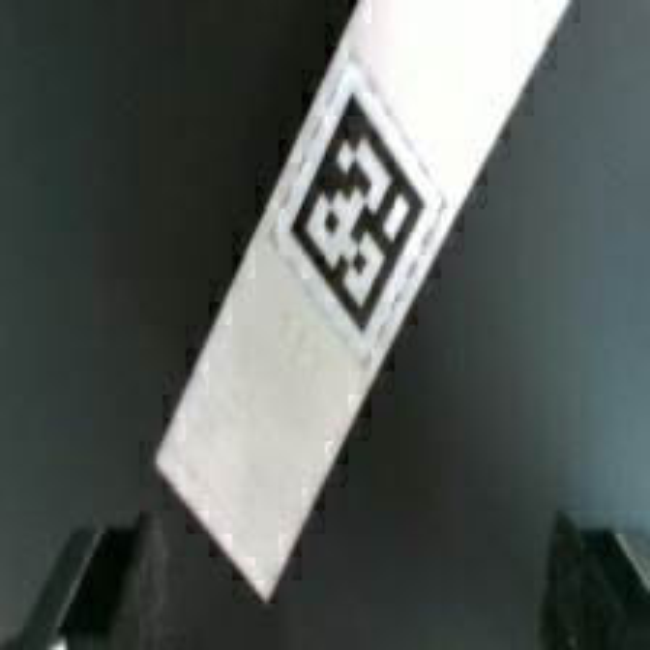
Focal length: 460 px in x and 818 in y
Assess if the surface at (97, 245) is at a larger distance from the camera than the surface at (459, 47). True or false?

True.

In terms of distance to the camera, which is greater: the surface at (245, 338) or the surface at (607, 491)? Answer in a sentence.

It would be the surface at (607, 491).

What depth does the camera see the surface at (517, 221) at? Tell me briefly.

Estimated at 4.9 in.

